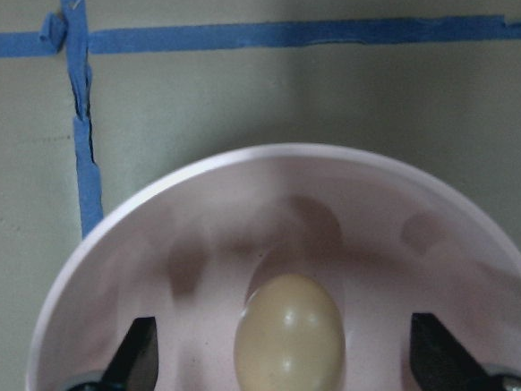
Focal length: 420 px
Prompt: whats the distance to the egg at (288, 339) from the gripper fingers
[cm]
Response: 1.1 centimeters

